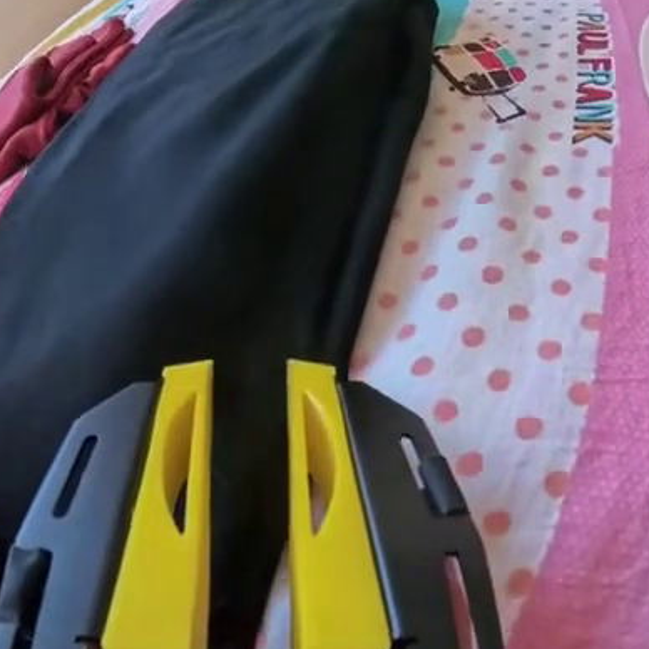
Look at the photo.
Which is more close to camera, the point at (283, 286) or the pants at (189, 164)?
the point at (283, 286)
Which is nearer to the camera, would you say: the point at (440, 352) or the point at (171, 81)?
the point at (440, 352)
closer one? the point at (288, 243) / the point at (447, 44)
the point at (288, 243)
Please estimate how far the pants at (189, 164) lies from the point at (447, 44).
about 21.5 centimeters
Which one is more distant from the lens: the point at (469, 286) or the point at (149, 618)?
the point at (469, 286)
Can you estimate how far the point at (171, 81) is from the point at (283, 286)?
about 27.7 centimeters
